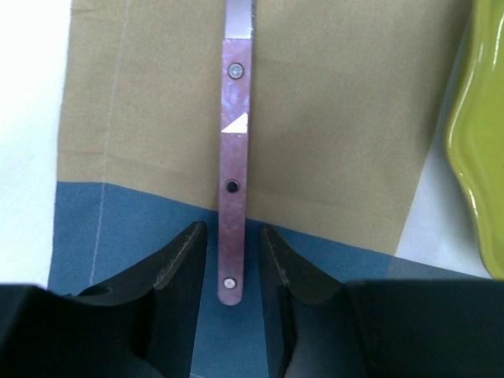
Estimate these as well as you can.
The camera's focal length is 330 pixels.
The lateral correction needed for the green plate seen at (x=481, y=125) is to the right.
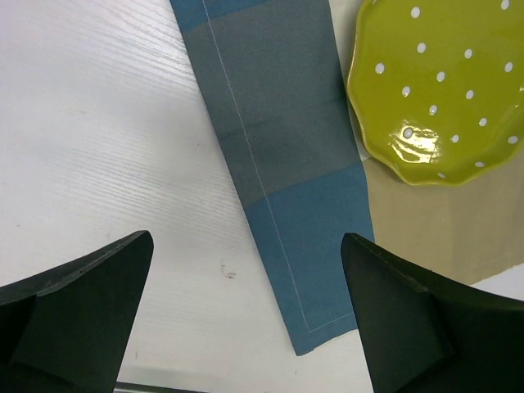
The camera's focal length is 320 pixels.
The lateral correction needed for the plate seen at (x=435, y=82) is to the right.
